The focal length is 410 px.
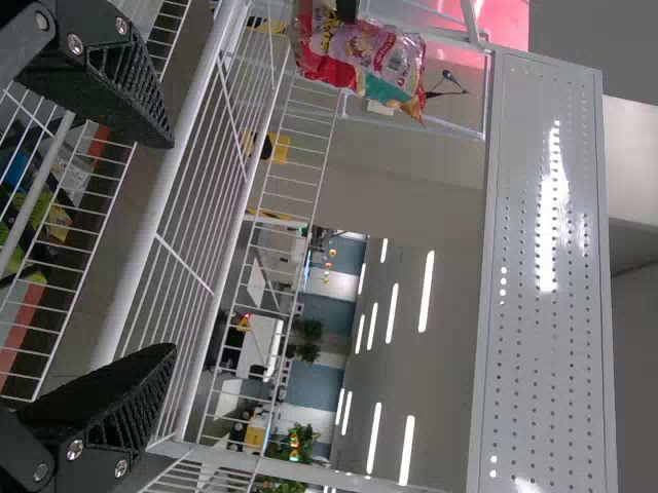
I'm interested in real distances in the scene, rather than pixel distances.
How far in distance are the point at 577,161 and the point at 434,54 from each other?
1.567m

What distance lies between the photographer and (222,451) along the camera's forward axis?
18.30 inches

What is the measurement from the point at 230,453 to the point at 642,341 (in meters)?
2.272

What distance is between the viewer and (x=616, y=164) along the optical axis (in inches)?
72.33

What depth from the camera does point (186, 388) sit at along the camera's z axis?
46.2 centimetres

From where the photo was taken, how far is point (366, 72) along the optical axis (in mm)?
555

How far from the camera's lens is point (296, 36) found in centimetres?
53.3

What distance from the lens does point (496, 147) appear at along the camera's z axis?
62.2cm

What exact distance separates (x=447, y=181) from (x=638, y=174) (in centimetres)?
90.9

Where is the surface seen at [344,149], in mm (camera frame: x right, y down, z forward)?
(49, -411, 1759)

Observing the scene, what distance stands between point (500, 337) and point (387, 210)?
157.0 cm

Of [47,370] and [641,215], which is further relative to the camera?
[641,215]

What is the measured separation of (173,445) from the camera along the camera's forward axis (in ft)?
1.473

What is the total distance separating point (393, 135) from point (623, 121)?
44.76 inches

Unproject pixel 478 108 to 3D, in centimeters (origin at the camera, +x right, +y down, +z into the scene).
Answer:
(67.6, -63.5, 188.1)

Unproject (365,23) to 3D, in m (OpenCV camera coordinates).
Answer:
(0.044, -0.306, 0.555)

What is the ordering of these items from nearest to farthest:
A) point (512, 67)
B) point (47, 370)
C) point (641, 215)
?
1. point (47, 370)
2. point (512, 67)
3. point (641, 215)

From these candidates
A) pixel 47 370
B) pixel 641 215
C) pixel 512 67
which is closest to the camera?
pixel 47 370

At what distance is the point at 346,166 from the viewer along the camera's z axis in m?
1.749

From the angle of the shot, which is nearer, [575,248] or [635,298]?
[575,248]

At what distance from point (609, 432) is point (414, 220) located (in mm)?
1665

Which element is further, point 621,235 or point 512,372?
point 621,235

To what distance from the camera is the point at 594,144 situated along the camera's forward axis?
646 millimetres
